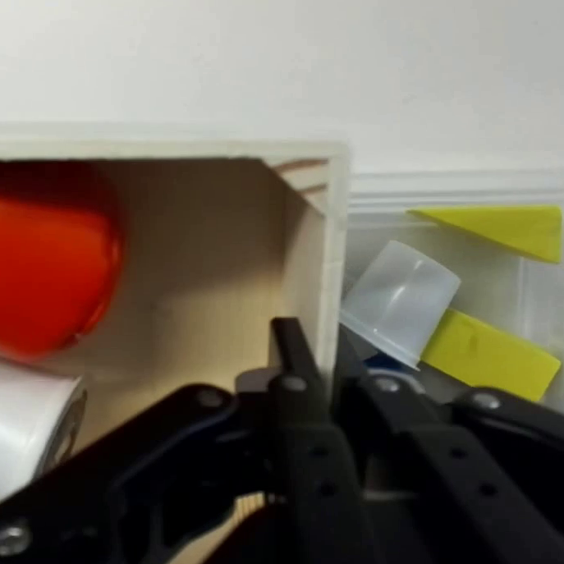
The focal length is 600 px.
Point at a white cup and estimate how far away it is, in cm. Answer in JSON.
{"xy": [399, 298], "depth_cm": 27.2}
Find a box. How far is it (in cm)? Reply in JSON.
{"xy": [235, 212], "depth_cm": 18.1}
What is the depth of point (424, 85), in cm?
28.2
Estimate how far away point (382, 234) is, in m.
0.300
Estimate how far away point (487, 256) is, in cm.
29.5
